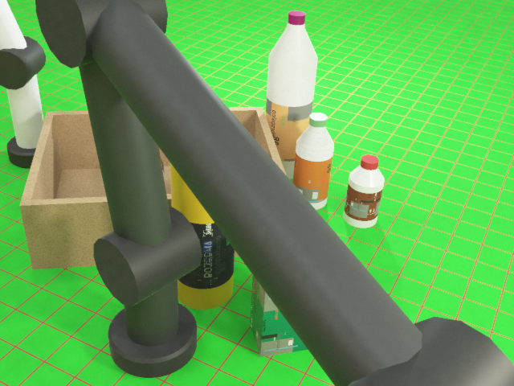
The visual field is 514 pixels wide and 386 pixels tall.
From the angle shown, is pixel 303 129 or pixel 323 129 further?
pixel 303 129

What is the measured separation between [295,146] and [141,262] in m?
0.537

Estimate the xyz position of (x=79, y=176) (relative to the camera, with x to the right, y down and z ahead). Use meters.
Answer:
(-0.336, -0.031, 1.168)

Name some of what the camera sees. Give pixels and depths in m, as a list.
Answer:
- bottle (291, 88): 1.095 m

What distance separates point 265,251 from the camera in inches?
17.14

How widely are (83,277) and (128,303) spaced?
0.802ft

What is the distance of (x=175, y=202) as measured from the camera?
2.666 ft

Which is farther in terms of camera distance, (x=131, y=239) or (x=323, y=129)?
(x=323, y=129)

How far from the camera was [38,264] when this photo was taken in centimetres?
94.7

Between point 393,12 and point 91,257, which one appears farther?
point 393,12

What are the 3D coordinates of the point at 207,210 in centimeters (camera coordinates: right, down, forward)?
(-3.9, 1.4, 48.5)

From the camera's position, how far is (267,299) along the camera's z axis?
768 mm

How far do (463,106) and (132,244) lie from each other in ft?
3.542

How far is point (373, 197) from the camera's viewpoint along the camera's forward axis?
104.6 cm

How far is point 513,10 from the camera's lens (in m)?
2.217

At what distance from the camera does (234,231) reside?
1.499 ft

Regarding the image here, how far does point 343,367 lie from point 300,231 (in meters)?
0.096

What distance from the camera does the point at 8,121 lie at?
1340 millimetres
